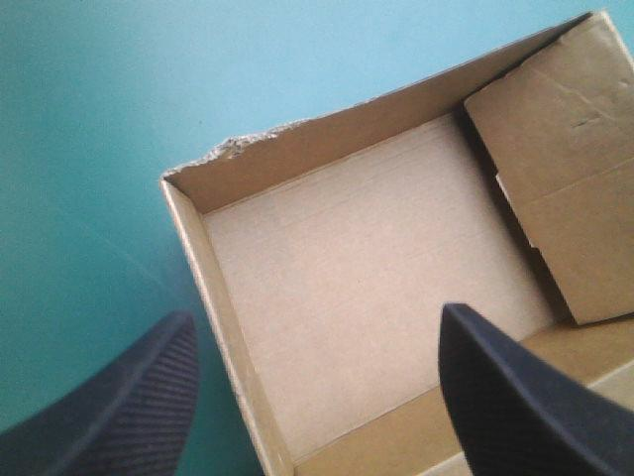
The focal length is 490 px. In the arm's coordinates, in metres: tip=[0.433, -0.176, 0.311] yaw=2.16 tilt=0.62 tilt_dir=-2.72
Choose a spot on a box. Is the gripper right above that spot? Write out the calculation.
Box: pixel (331, 230)
Spot straight below the gripper: (278, 341)
Error right in the image ≈ 0.039 m
Error up in the image ≈ 0.078 m
Image right, in the arm's axes = (cos(yaw), sin(yaw)) = (cos(2.16), sin(2.16)) = (-0.556, 0.831)
Image up, in the arm's axes = (-sin(yaw), cos(yaw)) = (-0.831, -0.556)
Move = error right * image right + error up * image up = 0.039 * (-0.556, 0.831) + 0.078 * (-0.831, -0.556) = (-0.087, -0.011) m
Goal = tip + move = (0.433, -0.176) + (-0.087, -0.011) = (0.346, -0.187) m
Distance to move = sqrt((-0.087)^2 + (-0.011)^2) = 0.088 m
Lined up (within 0.02 m)? 0.088 >= 0.02, so no
